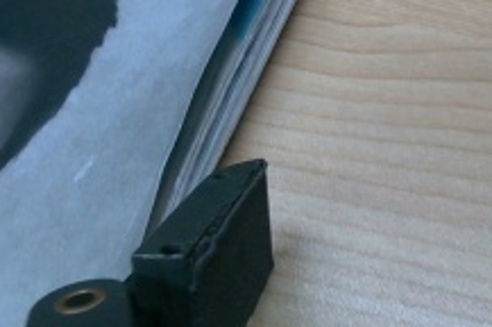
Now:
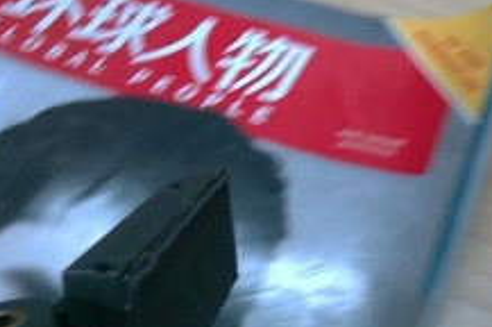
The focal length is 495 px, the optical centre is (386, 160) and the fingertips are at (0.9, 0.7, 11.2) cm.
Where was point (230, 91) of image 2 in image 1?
out of view
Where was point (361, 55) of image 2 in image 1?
out of view
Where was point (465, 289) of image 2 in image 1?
[294, 57]
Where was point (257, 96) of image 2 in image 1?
out of view
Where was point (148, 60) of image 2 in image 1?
out of view
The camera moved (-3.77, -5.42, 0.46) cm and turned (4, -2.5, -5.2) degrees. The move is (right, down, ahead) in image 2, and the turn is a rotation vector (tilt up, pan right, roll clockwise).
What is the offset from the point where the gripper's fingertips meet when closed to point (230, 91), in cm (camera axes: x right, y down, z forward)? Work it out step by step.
Same point in image 1: out of view, so can't triangulate
Depth by eye: about 16.3 cm
Right of the camera = (x - centre x) * depth / focal length = (230 - 386) * 16.3 / 495 = -5.1 cm
Down from the camera = (y - centre y) * depth / focal length = (91 - 160) * 16.3 / 495 = -2.3 cm
Offset = (right, down, depth) - fingertips = (-5.1, -2.3, 16.3) - (0.9, 0.7, 11.2) = (-6.0, -3.0, 5.1) cm
Is that point where the fingertips would close? no
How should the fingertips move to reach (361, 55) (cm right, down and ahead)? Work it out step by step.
Same point in image 1: out of view, so can't triangulate
Depth by eye: about 17.4 cm
Right of the camera = (x - centre x) * depth / focal length = (361 - 386) * 17.4 / 495 = -0.9 cm
Down from the camera = (y - centre y) * depth / focal length = (55 - 160) * 17.4 / 495 = -3.7 cm
Offset = (right, down, depth) - fingertips = (-0.9, -3.7, 17.4) - (0.9, 0.7, 11.2) = (-1.8, -4.4, 6.2) cm
Is that point where the fingertips would close? no
